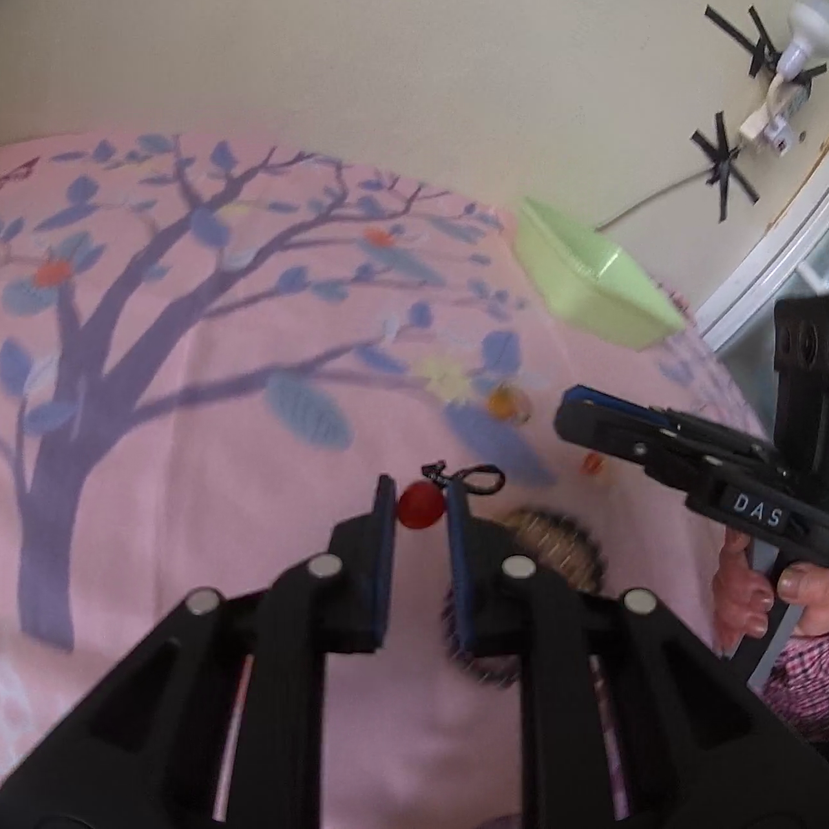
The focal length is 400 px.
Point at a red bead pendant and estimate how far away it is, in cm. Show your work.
Location: (420, 506)
Edge pixels: (421, 479), (421, 529)
Size in pixels = 529 - 479 = 50 px
Actual size: about 1.6 cm
Distance = focal length * actual size / size in pixels = 400 * 1.6 / 50 = 12.8 cm
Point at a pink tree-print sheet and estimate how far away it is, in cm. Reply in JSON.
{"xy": [187, 442], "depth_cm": 13.3}
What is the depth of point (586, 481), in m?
0.21
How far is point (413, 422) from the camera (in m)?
0.19
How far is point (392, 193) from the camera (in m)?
0.35
